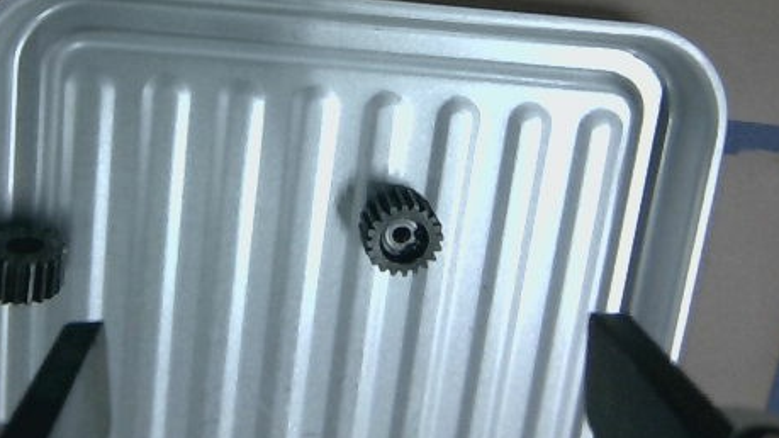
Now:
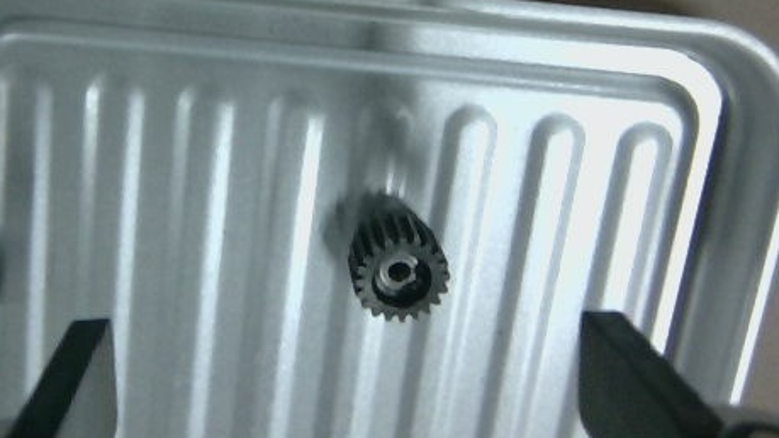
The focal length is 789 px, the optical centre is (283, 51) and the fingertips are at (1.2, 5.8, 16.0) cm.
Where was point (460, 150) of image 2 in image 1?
[450, 134]
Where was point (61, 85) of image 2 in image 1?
[122, 84]
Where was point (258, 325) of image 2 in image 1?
[283, 283]
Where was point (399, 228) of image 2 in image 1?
[401, 198]
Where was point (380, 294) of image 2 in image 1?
[386, 253]
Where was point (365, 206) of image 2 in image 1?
[372, 181]
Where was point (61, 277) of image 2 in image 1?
[119, 246]
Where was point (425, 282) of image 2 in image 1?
[422, 243]
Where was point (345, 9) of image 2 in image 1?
[356, 18]
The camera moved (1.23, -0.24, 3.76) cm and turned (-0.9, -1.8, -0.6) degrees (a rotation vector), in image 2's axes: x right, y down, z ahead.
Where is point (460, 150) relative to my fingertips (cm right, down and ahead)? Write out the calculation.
Match in image 1: (450, 134)
Lens distortion: small
Corrected for the turn = (450, 134) rotated by (0.9, 1.8, 0.6) degrees = (475, 124)
Disparity in y = 124 - 150 = -26 px
Pixels from centre = 124 - 51 = 73 px
Depth = (focal length * move down - pixels from centre * move ahead) / disparity = (789 * (-0.24) - 73 * 3.76) / (-26) = (-189.36 - 274.48) / (-26) = -463.84 / (-26) = 17.8 cm
Right of the camera = (x - centre x) * depth / focal length = (460 - 283) * 17.8 / 789 = 4.0 cm
Down from the camera = (y - centre y) * depth / focal length = (150 - 51) * 17.8 / 789 = 2.2 cm
Offset = (right, down, depth) - fingertips = (4.0, 2.2, 17.8) - (1.2, 5.8, 16.0) = (2.8, -3.6, 1.8) cm
Between the fingers? no
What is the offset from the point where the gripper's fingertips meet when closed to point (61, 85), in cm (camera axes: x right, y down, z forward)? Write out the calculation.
Match in image 1: (122, 84)
Lens distortion: small
Corrected for the turn = (122, 84) rotated by (0.9, 1.8, 0.6) degrees = (147, 70)
Disparity in x = 147 - 61 = 86 px
Pixels from centre = 147 - 283 = -136 px
Depth = (focal length * move right - pixels from centre * move ahead) / disparity = (789 * 1.23 - (-136) * 3.76) / 86 = (970.47 - (-511.36)) / 86 = 1481.83 / 86 = 17.2 cm
Right of the camera = (x - centre x) * depth / focal length = (61 - 283) * 17.2 / 789 = -4.8 cm
Down from the camera = (y - centre y) * depth / focal length = (85 - 51) * 17.2 / 789 = 0.7 cm
Offset = (right, down, depth) - fingertips = (-4.8, 0.7, 17.2) - (1.2, 5.8, 16.0) = (-6.0, -5.1, 1.2) cm
Between the fingers? no
